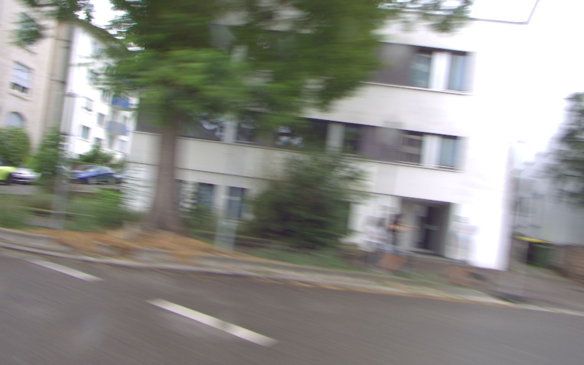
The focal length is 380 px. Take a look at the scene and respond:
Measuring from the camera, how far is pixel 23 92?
97.0 feet

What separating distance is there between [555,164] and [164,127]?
18.4 metres

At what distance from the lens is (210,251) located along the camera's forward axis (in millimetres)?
7393

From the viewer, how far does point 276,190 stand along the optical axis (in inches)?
524

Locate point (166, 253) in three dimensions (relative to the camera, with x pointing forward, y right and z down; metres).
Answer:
(7.09, -2.35, 1.29)

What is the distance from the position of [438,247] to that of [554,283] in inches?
188

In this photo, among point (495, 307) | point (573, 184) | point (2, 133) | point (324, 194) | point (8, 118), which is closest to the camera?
point (495, 307)

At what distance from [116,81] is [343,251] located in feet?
26.3

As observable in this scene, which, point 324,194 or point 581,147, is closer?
point 324,194

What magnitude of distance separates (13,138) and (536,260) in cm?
3261

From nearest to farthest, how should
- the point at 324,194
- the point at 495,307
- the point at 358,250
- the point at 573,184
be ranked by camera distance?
the point at 495,307
the point at 324,194
the point at 358,250
the point at 573,184

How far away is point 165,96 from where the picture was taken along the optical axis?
644cm

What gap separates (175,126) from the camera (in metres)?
7.99

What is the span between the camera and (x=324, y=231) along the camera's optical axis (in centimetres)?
1164

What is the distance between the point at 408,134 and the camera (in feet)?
52.3

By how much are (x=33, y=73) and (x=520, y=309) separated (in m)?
36.8

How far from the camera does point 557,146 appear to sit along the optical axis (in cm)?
1960

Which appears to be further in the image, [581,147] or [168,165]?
[581,147]

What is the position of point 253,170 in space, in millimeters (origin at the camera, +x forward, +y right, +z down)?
(15925, -1631, -476)

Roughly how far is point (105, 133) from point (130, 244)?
39.9m

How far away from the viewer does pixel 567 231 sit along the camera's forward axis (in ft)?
58.9

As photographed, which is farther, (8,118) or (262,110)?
(8,118)

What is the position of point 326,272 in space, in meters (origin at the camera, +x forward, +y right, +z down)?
(7.95, 0.73, 1.85)
